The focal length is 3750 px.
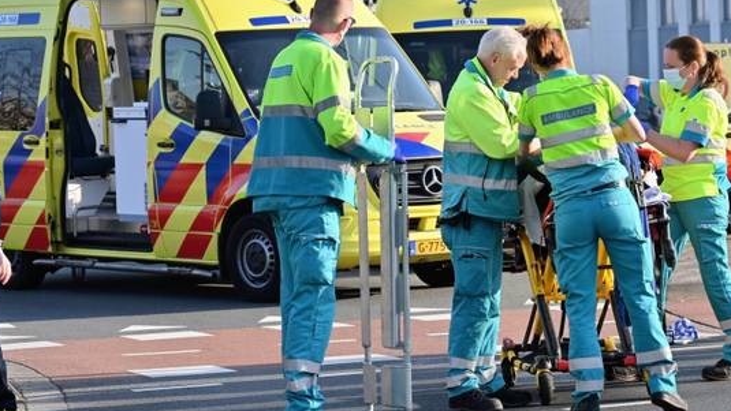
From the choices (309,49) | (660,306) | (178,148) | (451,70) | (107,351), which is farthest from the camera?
(451,70)

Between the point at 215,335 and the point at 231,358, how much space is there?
2.75 metres

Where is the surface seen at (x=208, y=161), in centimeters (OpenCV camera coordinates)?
(-131, -37, 3134)

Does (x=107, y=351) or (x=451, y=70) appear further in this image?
(x=451, y=70)

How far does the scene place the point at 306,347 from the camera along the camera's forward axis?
17.5m

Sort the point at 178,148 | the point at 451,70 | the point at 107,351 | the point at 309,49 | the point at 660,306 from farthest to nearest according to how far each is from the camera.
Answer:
the point at 451,70
the point at 178,148
the point at 107,351
the point at 660,306
the point at 309,49

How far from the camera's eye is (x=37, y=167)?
3421 cm

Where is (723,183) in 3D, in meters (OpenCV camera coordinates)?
(2.05, -0.13, 21.52)

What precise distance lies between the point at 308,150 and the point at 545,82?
140cm

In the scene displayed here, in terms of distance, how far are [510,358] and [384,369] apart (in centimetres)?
214

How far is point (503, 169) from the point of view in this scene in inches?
745

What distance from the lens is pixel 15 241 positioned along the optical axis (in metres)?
34.9

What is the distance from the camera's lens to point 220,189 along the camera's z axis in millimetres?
31199

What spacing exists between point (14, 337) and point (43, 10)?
713cm

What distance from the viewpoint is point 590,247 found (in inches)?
720

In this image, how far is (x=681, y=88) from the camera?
21.7 metres

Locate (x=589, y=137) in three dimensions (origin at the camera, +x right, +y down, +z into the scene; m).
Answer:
(1.08, -0.33, 18.07)

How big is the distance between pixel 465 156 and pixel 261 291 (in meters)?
12.3

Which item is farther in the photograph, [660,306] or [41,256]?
[41,256]

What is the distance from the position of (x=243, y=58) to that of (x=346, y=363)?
26.5 ft

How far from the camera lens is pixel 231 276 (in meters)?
31.5

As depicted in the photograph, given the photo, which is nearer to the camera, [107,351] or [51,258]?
[107,351]

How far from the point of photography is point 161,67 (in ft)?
105
